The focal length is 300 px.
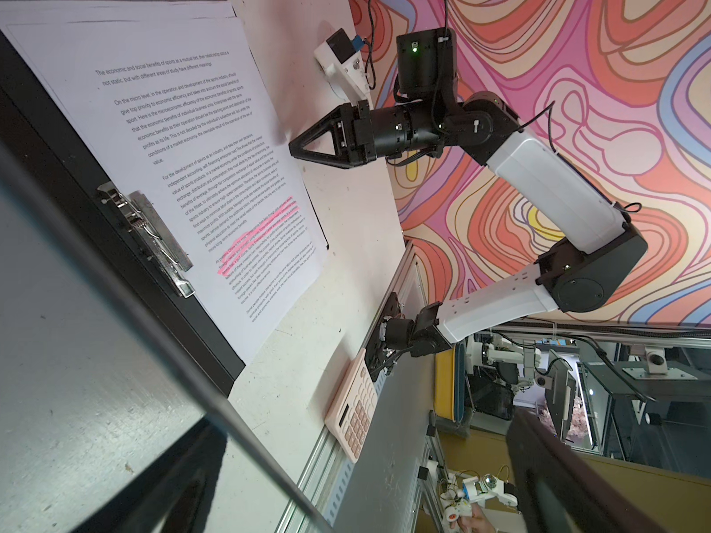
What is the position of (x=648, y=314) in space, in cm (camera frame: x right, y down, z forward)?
(71.2, 10.8, 71.1)

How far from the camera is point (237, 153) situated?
13.05 inches

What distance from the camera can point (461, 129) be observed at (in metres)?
0.355

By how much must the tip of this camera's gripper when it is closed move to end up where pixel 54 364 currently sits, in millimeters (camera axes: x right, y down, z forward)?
(-198, 10, 104)

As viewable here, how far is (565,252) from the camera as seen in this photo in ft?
1.366

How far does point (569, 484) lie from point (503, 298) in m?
0.448

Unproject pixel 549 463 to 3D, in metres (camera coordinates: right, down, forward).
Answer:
(0.048, 0.046, 0.074)

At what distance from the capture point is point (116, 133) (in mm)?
232

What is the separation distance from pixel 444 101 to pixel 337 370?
1.329ft

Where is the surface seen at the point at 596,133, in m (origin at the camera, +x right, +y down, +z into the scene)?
(0.472, -0.243, 0.569)

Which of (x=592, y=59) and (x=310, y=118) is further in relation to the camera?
(x=592, y=59)

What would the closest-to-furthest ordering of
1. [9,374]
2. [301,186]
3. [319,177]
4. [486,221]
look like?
[9,374] < [301,186] < [319,177] < [486,221]

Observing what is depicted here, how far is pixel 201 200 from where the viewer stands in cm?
29.2

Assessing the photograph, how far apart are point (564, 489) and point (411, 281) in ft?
2.546

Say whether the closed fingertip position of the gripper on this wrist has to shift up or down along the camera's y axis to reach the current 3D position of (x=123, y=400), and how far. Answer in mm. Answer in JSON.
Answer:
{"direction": "down", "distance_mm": 46}

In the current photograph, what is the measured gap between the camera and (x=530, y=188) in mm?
381

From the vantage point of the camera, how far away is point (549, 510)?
7.9 cm

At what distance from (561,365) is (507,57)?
0.781 metres

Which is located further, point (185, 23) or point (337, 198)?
point (337, 198)

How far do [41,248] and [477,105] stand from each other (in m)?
0.415

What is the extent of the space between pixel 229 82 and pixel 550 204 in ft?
1.348

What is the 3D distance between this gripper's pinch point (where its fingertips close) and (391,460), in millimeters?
690

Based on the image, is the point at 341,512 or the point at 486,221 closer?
the point at 341,512

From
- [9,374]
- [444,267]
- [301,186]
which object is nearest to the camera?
[9,374]

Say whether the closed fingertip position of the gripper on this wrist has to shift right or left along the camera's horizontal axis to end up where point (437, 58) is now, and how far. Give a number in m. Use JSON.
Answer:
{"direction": "right", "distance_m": 0.098}

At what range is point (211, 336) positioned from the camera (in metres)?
0.297

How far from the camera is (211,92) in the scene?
0.304 m
